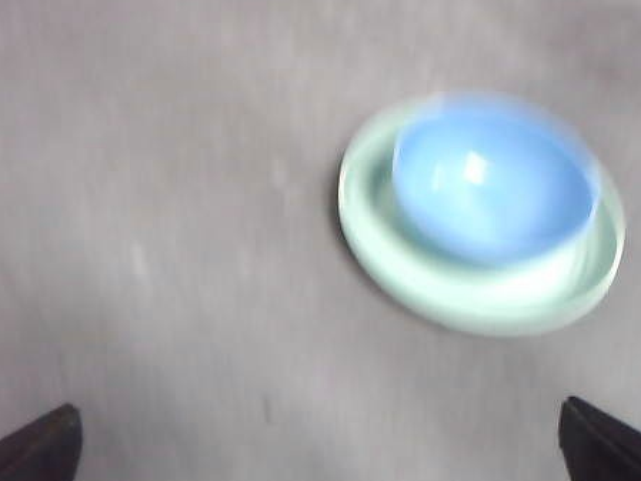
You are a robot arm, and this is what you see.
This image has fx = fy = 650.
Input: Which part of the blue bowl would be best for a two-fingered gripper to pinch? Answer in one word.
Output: Rim
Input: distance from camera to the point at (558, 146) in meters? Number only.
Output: 0.447
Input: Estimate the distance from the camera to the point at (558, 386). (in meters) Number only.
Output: 0.403
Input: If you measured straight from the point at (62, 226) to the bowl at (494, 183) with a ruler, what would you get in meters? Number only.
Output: 0.306
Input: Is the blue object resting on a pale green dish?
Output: Yes, the blue object is resting on a pale green dish.
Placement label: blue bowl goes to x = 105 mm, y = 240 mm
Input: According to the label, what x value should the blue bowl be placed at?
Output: 105 mm
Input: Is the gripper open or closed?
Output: Wide open
